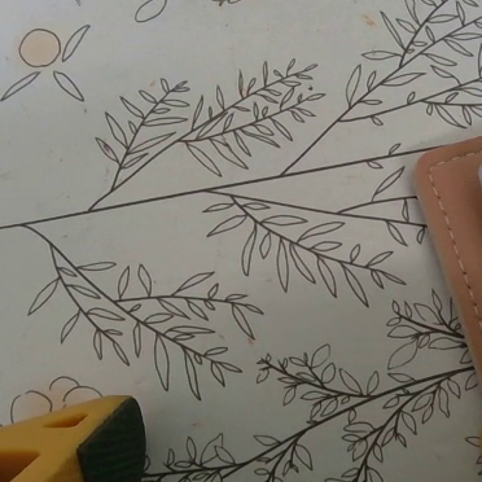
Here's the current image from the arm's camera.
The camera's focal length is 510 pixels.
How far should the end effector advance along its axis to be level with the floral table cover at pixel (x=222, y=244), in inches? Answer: ~0.9 in.
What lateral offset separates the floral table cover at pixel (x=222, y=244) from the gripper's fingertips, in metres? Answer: Left: 0.019 m.
